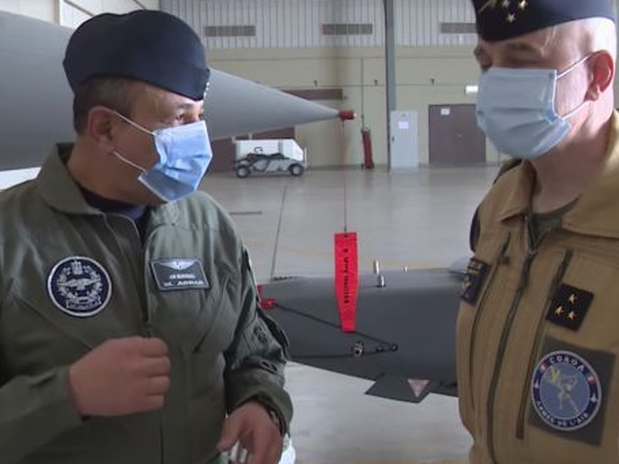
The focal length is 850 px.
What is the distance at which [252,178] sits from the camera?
967 inches

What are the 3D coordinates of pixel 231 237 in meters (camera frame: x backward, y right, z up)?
(-1.72, -0.15, -0.01)

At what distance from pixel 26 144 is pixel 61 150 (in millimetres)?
1958

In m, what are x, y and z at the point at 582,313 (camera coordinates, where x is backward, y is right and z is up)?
(-1.25, 0.41, -0.12)

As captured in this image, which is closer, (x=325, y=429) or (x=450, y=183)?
(x=325, y=429)

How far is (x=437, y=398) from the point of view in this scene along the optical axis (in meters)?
5.50

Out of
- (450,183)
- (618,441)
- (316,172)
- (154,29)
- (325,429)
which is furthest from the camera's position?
(316,172)

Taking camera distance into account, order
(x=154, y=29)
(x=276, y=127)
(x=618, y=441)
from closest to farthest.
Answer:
1. (x=618, y=441)
2. (x=154, y=29)
3. (x=276, y=127)

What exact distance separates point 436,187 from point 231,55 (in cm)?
1152

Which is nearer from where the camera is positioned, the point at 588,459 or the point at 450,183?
the point at 588,459

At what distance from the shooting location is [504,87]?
1.41 metres

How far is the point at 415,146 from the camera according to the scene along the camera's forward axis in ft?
93.0

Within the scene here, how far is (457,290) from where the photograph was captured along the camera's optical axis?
456 cm

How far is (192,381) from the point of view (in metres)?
1.56

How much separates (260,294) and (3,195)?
3487 millimetres

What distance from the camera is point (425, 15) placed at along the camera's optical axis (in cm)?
2782

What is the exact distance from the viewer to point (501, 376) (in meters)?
1.36

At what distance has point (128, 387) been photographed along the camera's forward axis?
1.26 metres

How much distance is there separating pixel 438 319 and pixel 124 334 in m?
3.08

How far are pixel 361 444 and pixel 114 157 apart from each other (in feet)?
11.3

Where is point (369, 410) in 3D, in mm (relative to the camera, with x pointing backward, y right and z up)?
(-5229, 371, -1101)

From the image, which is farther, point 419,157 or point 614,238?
point 419,157

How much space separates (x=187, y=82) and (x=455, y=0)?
27605mm
